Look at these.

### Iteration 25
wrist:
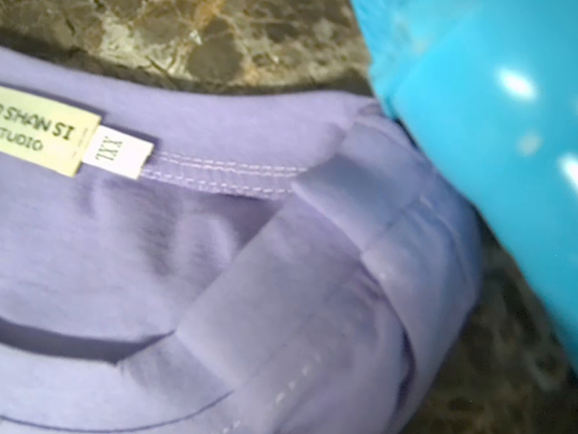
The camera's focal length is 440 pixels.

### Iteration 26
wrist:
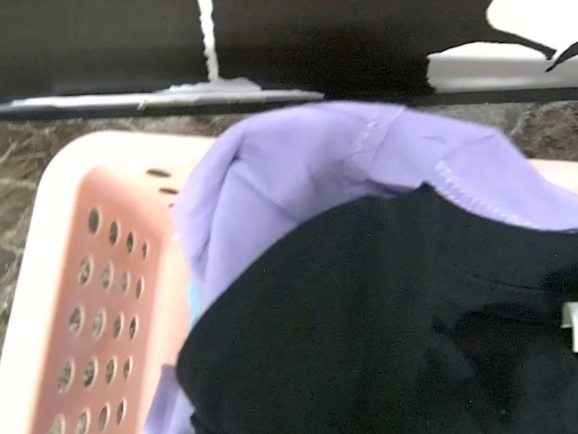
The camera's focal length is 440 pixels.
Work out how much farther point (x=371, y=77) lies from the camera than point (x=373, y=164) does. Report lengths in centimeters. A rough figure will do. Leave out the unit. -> 11
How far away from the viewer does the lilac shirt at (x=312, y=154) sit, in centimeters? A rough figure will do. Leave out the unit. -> 12
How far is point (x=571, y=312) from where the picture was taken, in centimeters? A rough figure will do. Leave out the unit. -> 13
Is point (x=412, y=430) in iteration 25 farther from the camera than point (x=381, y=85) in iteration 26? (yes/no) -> No
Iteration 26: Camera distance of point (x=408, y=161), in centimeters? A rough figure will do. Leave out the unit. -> 12
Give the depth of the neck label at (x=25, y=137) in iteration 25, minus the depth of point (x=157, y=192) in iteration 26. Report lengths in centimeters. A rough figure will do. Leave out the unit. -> -4
